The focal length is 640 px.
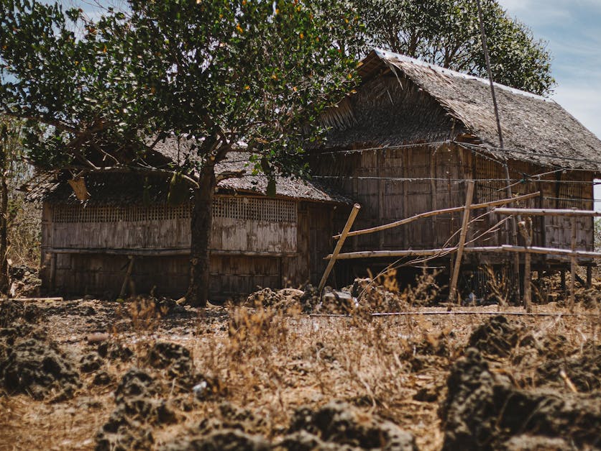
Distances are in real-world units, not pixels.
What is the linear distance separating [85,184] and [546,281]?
11.9 metres

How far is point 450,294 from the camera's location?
828cm

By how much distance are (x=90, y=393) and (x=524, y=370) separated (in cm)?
375

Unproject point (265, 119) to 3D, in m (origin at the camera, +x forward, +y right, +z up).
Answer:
(11.24, -0.61, 1.86)

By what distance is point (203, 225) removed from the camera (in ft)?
38.5

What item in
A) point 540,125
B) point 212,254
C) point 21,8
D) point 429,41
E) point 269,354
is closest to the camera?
point 269,354

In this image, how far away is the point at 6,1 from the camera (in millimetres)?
10397

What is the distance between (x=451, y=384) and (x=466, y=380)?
0.21 metres

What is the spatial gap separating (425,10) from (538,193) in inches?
585

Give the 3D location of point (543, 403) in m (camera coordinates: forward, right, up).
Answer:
(3.79, 1.46, -1.07)

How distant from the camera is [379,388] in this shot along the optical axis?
4924 millimetres

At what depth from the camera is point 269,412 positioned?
14.9ft

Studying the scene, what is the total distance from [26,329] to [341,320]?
3.79 metres

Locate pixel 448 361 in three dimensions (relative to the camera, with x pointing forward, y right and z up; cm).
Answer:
(564, 131, -121)

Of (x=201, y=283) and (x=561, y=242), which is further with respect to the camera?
(x=561, y=242)

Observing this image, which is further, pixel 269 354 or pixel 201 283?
pixel 201 283

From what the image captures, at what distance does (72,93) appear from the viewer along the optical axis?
10703 millimetres

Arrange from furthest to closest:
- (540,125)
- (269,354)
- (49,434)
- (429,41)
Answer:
(429,41)
(540,125)
(269,354)
(49,434)

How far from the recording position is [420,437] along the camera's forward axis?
4.31m

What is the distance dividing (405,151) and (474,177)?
5.43 ft

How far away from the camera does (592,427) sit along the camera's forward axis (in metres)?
3.64

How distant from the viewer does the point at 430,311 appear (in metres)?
8.28

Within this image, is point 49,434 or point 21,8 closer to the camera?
point 49,434
